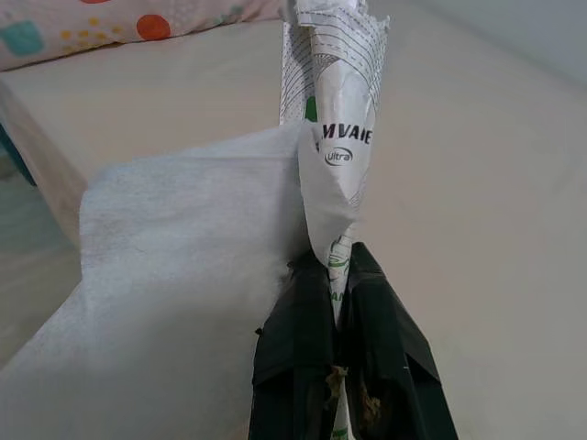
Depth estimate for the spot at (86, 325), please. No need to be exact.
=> Around 3 in.
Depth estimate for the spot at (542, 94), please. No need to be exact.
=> Around 30 in.
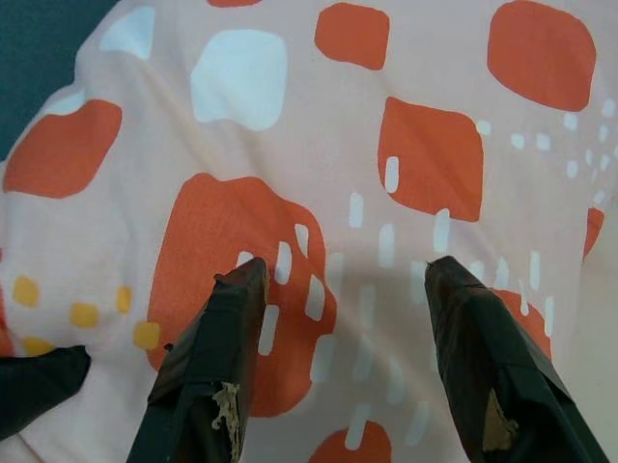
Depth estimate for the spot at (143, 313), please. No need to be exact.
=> Around 5 in.
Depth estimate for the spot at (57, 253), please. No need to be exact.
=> Around 5 in.
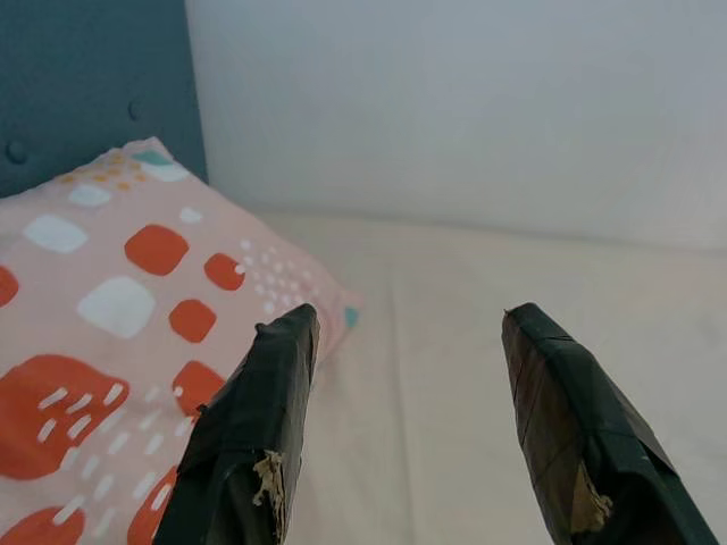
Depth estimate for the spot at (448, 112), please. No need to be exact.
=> Around 32 in.
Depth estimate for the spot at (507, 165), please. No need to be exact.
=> Around 33 in.
